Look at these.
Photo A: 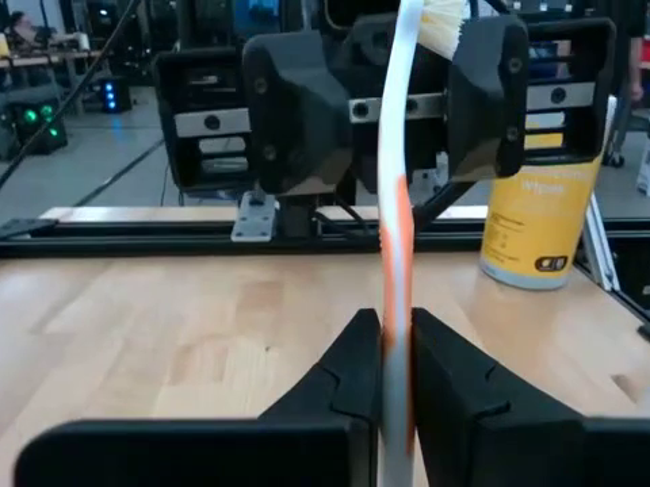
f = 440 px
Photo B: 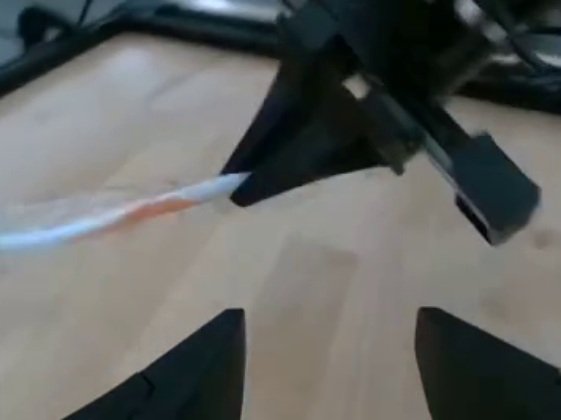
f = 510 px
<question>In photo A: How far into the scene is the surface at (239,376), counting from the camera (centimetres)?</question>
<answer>36.4 cm.</answer>
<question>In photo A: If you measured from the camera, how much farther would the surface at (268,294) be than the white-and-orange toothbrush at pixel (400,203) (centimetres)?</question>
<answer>About 38.7 cm.</answer>
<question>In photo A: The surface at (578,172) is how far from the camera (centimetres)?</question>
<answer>43.6 cm or so.</answer>
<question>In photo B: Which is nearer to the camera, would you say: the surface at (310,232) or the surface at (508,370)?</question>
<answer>Pretty sure it's the surface at (508,370).</answer>
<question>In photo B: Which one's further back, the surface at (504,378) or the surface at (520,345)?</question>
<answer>Looks like the surface at (520,345).</answer>
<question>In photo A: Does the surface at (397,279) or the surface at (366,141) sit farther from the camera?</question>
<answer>Farther: the surface at (366,141)</answer>
